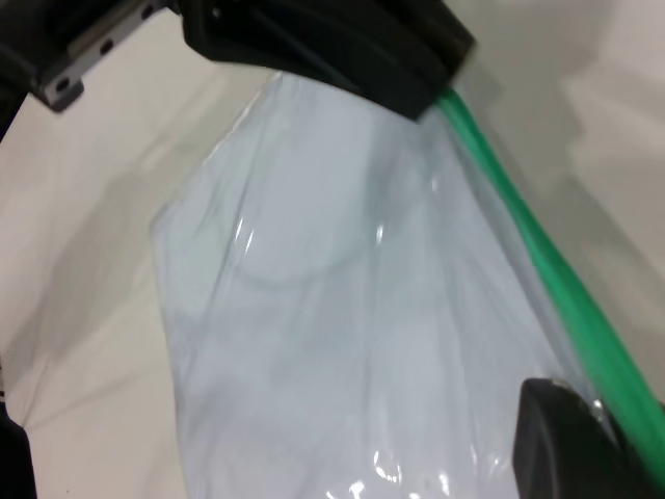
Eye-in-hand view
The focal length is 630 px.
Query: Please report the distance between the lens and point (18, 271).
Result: It's 20.0 in away.
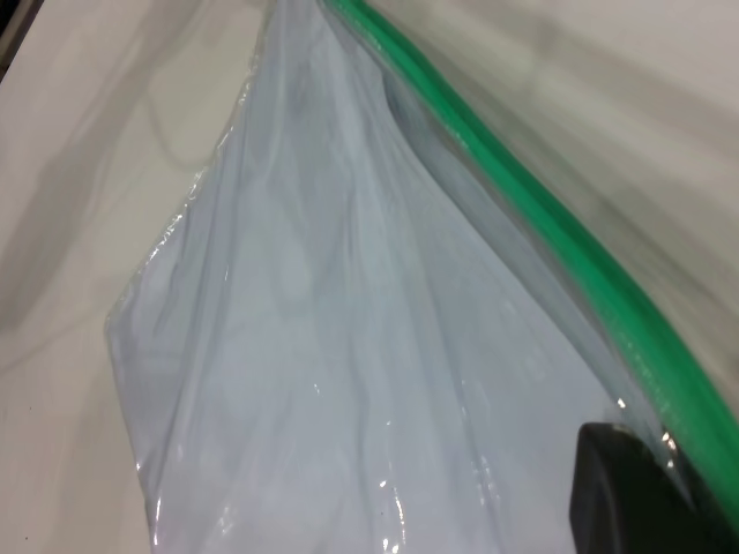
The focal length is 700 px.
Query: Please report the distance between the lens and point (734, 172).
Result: It's 6.5 in away.
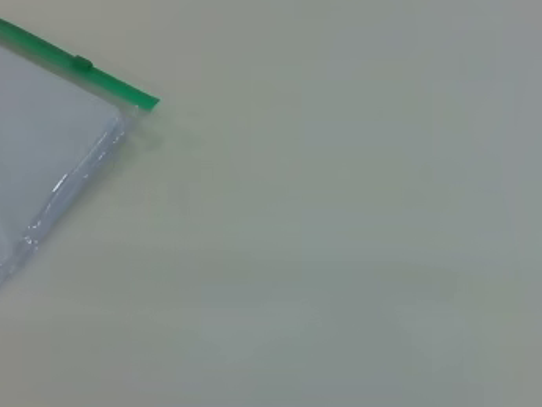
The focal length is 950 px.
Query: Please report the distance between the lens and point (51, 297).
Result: It's 20.9 in away.
